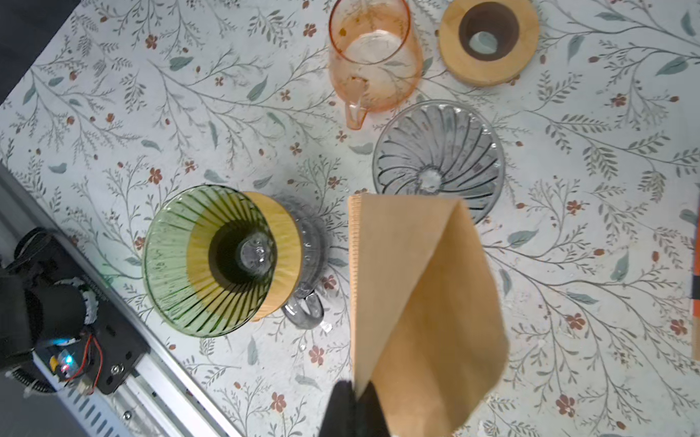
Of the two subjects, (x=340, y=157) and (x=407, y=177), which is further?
(x=340, y=157)

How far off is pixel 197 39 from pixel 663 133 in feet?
1.743

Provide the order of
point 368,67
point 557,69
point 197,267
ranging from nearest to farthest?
1. point 197,267
2. point 368,67
3. point 557,69

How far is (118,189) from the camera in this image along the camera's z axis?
432mm

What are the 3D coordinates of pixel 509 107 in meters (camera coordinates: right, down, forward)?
(0.172, -0.112, 0.364)

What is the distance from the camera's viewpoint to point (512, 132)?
36.2cm

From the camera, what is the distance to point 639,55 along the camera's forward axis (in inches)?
13.62

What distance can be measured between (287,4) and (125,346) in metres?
0.423

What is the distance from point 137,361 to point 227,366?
108 mm

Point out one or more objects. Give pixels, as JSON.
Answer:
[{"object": "brown paper cone coffee filter", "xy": [418, 309]}, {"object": "green ribbed glass dripper", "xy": [200, 260]}]

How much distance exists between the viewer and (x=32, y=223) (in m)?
0.449

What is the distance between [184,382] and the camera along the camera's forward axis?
0.403 meters

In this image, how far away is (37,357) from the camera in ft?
1.438

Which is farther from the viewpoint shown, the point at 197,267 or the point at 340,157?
the point at 340,157

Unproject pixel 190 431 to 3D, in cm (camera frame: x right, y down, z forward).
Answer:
(-17.6, 22.2, 39.7)

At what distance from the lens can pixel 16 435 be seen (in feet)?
1.411

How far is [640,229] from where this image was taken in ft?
1.105

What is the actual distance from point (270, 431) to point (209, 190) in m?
0.269
